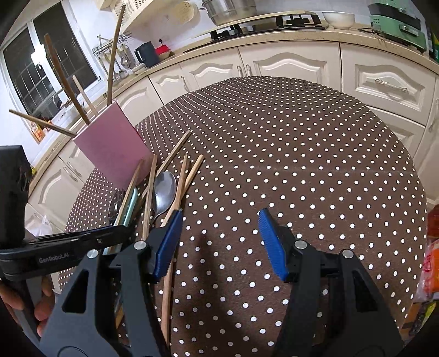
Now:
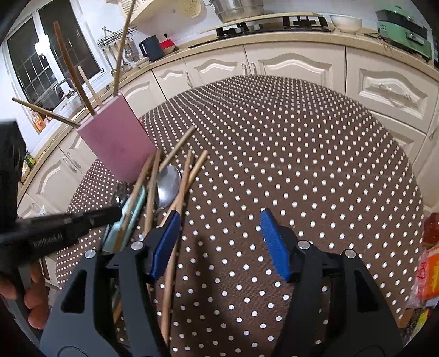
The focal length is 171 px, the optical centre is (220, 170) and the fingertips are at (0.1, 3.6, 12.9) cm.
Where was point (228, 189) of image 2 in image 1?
[225, 193]
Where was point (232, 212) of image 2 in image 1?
[229, 217]
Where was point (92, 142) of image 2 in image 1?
[89, 151]
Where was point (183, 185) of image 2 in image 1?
[179, 191]
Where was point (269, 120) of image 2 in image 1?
[264, 121]
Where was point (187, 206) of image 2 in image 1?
[184, 212]
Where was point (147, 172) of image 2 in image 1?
[144, 179]
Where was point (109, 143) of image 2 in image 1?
[105, 151]
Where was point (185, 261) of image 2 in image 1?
[182, 267]
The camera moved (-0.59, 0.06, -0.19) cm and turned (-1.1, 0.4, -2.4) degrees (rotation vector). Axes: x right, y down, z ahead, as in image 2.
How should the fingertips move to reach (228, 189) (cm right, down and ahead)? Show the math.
In image 1: (225, 193)
Lens distortion: small
With the camera's turn undone = (225, 193) rotated by (1.1, -0.4, 2.4) degrees = (223, 190)
Disparity in x = 223 - 228 = -5 px, too small to triangulate
Depth ≈ 16.2 cm
Right of the camera = (x - centre x) * depth / focal length = (228 - 220) * 16.2 / 171 = 0.8 cm
Down from the camera = (y - centre y) * depth / focal length = (189 - 170) * 16.2 / 171 = 1.8 cm
Offset = (right, down, depth) - fingertips = (0.8, 1.8, 16.2) - (0.1, 3.6, 12.9) = (0.7, -1.8, 3.3) cm
Would closing now pinch that exact spot? no
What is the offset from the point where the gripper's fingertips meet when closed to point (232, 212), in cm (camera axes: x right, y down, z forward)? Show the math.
In image 1: (229, 217)
Lens distortion: small
With the camera's turn undone = (229, 217) rotated by (1.1, -0.4, 2.4) degrees = (226, 214)
Disparity in x = 226 - 232 = -6 px, too small to triangulate
Depth ≈ 14.5 cm
Right of the camera ≈ 1.1 cm
Down from the camera ≈ 3.7 cm
Offset = (right, down, depth) - fingertips = (1.1, 3.7, 14.5) - (0.1, 3.6, 12.9) = (1.0, 0.1, 1.6) cm
Would closing now pinch that exact spot? no
